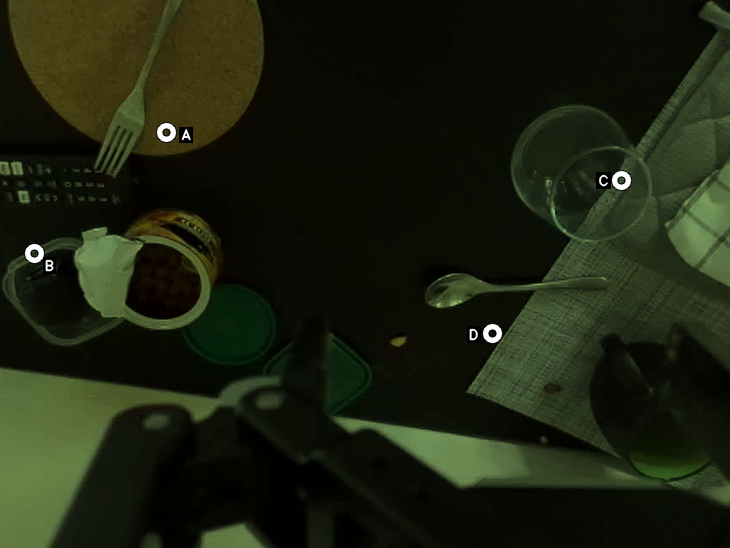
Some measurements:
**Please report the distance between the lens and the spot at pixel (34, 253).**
0.521 meters

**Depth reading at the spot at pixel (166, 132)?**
0.501 meters

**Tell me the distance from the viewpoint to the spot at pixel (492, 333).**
0.603 meters

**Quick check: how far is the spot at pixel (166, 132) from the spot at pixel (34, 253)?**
0.151 meters

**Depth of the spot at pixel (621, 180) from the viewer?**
0.529 meters

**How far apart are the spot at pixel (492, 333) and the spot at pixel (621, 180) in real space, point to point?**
0.182 meters

